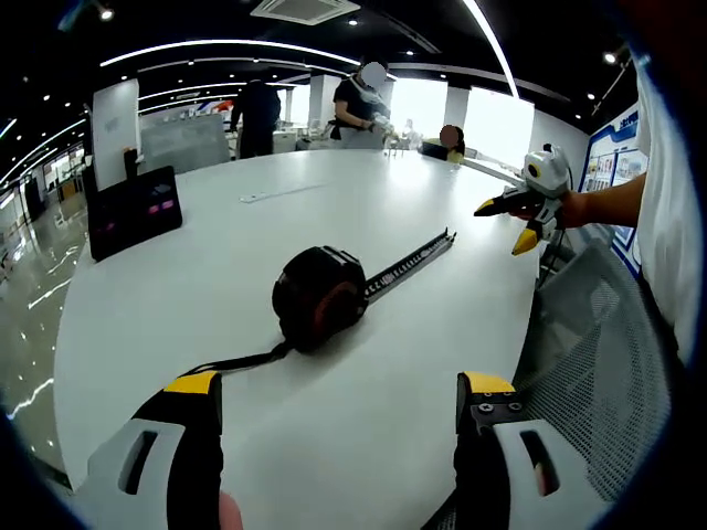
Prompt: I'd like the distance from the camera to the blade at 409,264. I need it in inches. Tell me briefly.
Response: The camera is 12.9 in from the blade at 409,264.

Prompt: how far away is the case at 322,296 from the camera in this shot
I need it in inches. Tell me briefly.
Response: Roughly 6.8 in from the viewpoint.

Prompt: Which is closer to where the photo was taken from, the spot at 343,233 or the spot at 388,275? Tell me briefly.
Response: The closer one is the spot at 388,275.

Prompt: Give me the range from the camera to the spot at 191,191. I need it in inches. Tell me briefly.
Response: 23.2 in, roughly.

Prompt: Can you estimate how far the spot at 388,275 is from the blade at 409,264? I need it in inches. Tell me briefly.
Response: They're about 1.9 in apart.

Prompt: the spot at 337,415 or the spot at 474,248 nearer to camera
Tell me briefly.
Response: Should be the spot at 337,415.

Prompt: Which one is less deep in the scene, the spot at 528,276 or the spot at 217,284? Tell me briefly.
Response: Going with the spot at 217,284.

